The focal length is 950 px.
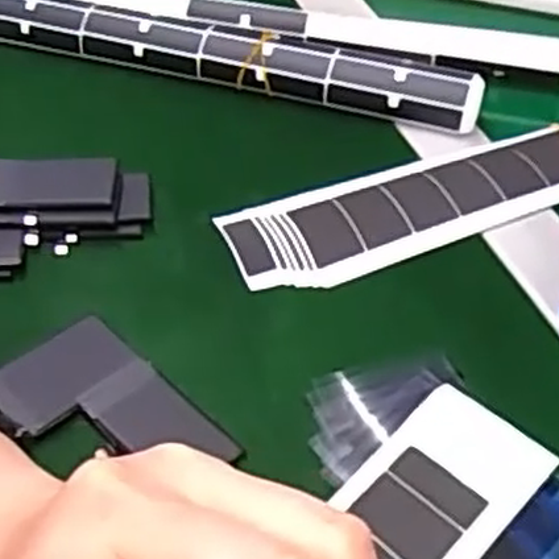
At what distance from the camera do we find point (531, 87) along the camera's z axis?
0.538 meters

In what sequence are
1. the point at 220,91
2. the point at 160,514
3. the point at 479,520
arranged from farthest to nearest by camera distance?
the point at 220,91
the point at 479,520
the point at 160,514

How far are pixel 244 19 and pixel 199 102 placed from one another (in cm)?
5.6

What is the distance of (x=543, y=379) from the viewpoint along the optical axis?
0.396m

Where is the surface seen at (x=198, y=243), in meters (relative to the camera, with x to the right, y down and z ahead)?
(-0.038, -0.017, 0.445)

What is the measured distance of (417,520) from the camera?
1.135 ft

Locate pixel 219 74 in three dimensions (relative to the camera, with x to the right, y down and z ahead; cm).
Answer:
(-3.3, -11.3, 51.4)

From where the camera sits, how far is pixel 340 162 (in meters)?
0.468

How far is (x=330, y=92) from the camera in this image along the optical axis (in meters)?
0.502

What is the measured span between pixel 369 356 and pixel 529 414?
68mm

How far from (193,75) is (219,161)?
71 mm

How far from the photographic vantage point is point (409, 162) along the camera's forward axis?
478 mm

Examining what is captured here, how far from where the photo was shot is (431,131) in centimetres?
50.1

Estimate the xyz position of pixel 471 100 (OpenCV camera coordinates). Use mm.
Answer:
(98, -92, 489)

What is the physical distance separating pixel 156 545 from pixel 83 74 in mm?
410

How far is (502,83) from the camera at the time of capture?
53.9cm

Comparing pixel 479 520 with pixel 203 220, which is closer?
pixel 479 520

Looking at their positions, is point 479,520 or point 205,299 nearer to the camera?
point 479,520

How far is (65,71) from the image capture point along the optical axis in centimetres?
54.3

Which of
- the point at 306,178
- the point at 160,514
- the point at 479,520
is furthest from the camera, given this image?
the point at 306,178

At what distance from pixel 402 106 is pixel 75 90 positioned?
0.611 feet

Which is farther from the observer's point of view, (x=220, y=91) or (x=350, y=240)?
(x=220, y=91)

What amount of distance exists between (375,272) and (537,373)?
0.272 feet
